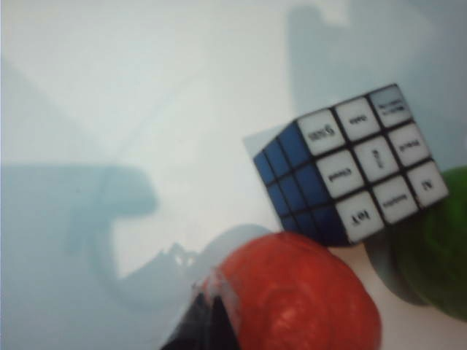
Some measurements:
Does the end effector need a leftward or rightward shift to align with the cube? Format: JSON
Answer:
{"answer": "right"}
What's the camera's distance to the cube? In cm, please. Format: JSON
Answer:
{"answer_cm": 13.5}
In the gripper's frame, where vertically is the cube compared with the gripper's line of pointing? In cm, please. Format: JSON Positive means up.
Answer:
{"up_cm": 1.6}
